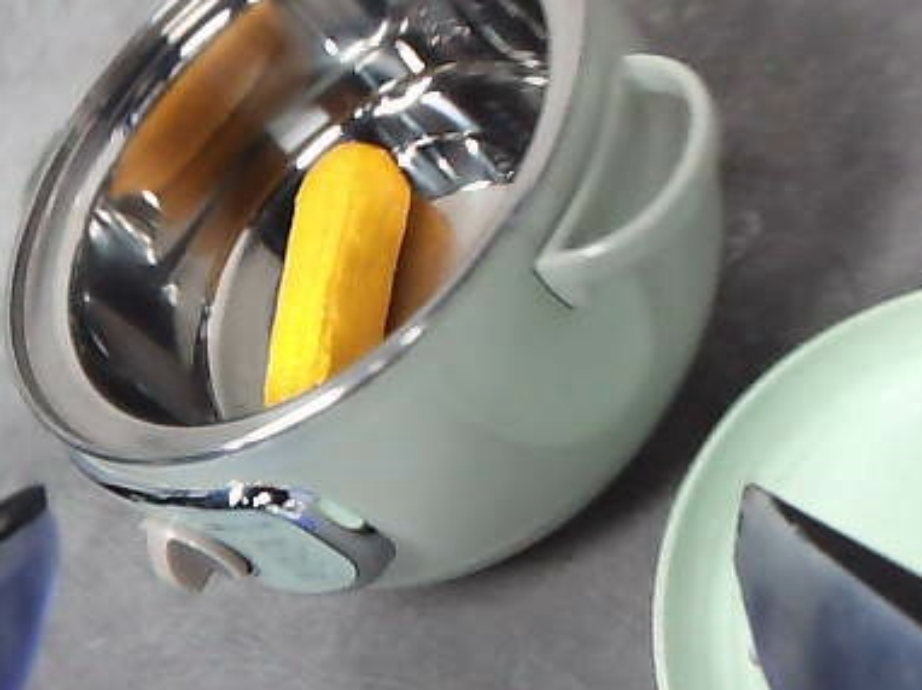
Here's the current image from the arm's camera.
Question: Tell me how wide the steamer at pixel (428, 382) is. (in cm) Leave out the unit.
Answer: 21.0

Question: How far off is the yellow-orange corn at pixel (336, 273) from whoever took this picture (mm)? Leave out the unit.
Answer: 391

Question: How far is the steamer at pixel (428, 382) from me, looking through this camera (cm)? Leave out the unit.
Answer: 29.7

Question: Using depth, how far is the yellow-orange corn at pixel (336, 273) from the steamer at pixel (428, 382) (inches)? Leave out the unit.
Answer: 4.1

